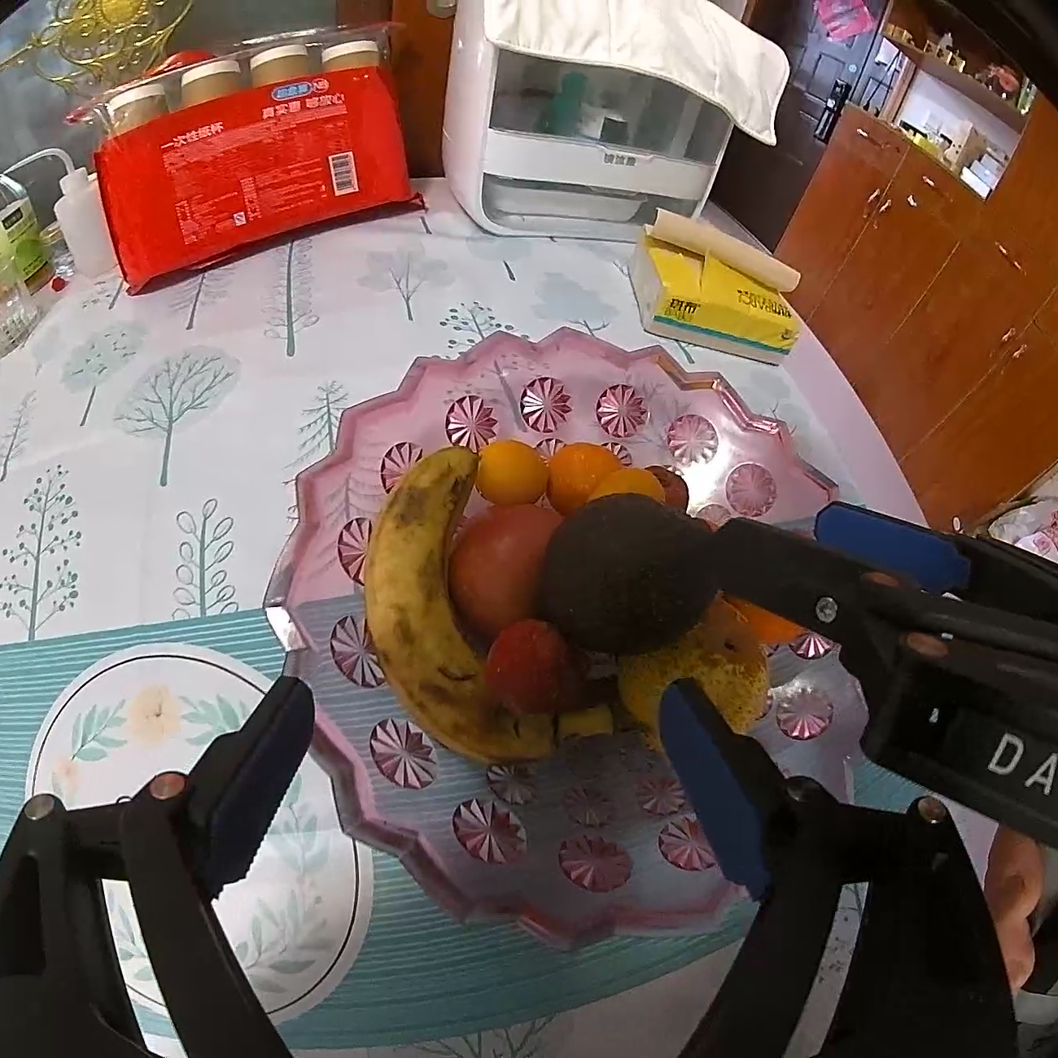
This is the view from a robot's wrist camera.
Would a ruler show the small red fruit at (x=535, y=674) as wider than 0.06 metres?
no
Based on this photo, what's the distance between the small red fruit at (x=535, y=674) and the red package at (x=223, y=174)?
0.444 metres
